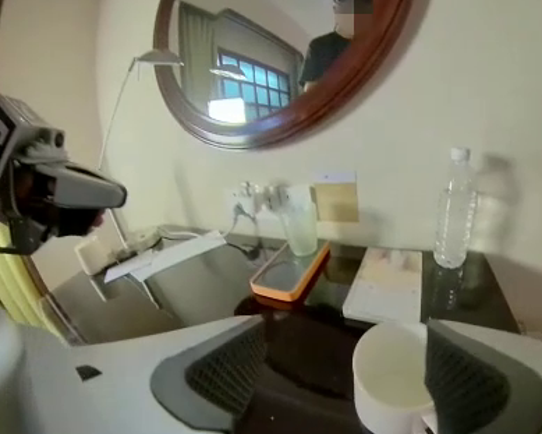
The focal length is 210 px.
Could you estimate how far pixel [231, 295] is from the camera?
0.406 meters.

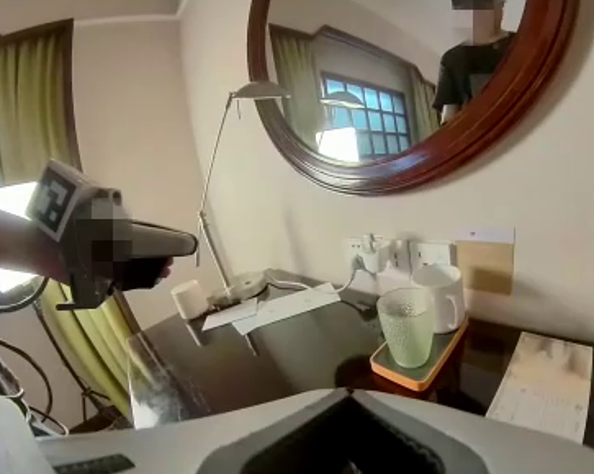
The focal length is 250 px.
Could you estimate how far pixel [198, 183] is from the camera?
1.373 meters.

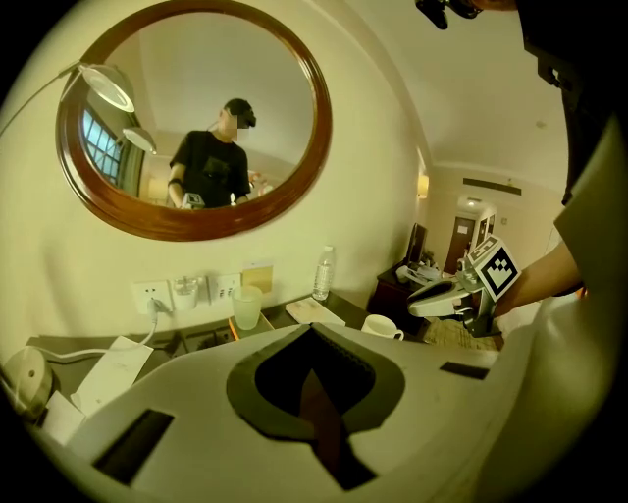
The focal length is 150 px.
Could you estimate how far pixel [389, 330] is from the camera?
0.324 meters.

